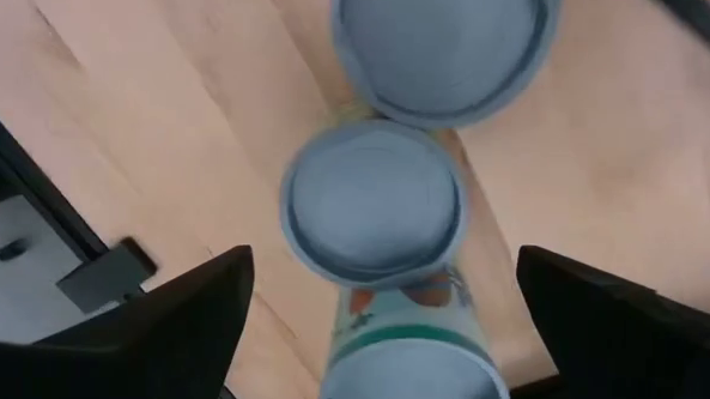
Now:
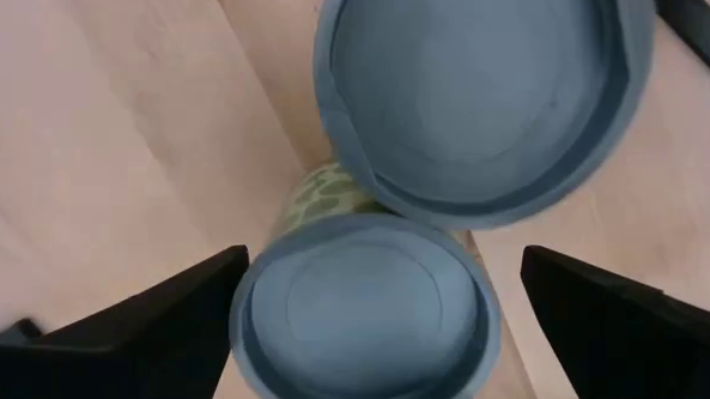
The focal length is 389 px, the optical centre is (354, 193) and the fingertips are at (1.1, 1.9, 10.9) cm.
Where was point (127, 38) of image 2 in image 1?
[193, 15]
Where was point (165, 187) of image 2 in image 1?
[225, 128]
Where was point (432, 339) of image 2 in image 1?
[422, 220]
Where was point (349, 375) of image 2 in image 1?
[362, 249]
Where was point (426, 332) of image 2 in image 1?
[418, 215]
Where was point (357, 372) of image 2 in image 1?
[369, 246]
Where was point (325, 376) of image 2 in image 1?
[346, 249]
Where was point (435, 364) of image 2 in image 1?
[425, 240]
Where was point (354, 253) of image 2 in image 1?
[364, 153]
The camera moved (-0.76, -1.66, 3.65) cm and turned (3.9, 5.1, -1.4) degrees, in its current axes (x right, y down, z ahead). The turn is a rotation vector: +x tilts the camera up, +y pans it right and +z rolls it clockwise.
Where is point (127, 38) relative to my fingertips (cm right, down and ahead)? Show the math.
Same point in image 1: (193, 15)
Lens distortion: small
Corrected for the turn = (193, 15) rotated by (-3.9, -5.1, 1.4) degrees = (160, 35)
Shift in x = 160 - 127 = 33 px
Pixels from centre = 160 - 354 = -194 px
Depth = (focal length · move right - pixels from centre · move ahead) / shift = (389 · (-0.76) - (-194) · 3.65) / 33 = (-295.64 - (-708.1)) / 33 = 412.46 / 33 = 12.5 cm
Right of the camera = (x - centre x) · depth / focal length = (127 - 354) · 12.5 / 389 = -7.3 cm
Down from the camera = (y - centre y) · depth / focal length = (38 - 193) · 12.5 / 389 = -5.0 cm
Offset = (right, down, depth) - fingertips = (-7.3, -5.0, 12.5) - (1.1, 1.9, 10.9) = (-8.4, -6.9, 1.6) cm
Between the fingers? no
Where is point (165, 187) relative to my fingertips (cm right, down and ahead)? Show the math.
Same point in image 1: (225, 128)
Lens distortion: small
Corrected for the turn = (225, 128) rotated by (-3.9, -5.1, 1.4) degrees = (188, 150)
Shift in y = 150 - 187 = -37 px
Pixels from centre = 150 - 193 = -43 px
Depth = (focal length · move down - pixels from centre · move ahead) / shift = (389 · (-1.66) - (-43) · 3.65) / (-37) = (-645.74 - (-156.95)) / (-37) = -488.79 / (-37) = 13.2 cm
Right of the camera = (x - centre x) · depth / focal length = (165 - 354) · 13.2 / 389 = -6.4 cm
Down from the camera = (y - centre y) · depth / focal length = (187 - 193) · 13.2 / 389 = -0.2 cm
Offset = (right, down, depth) - fingertips = (-6.4, -0.2, 13.2) - (1.1, 1.9, 10.9) = (-7.5, -2.1, 2.3) cm
Between the fingers? no
